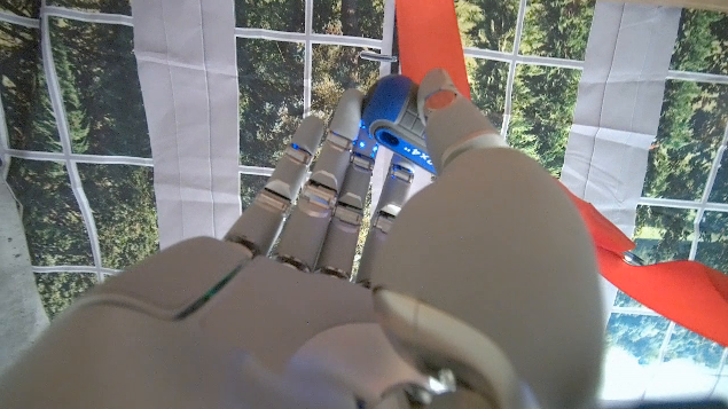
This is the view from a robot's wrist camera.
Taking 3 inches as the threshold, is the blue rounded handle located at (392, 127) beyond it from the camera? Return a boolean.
true
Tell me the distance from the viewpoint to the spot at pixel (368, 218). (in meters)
0.458 meters
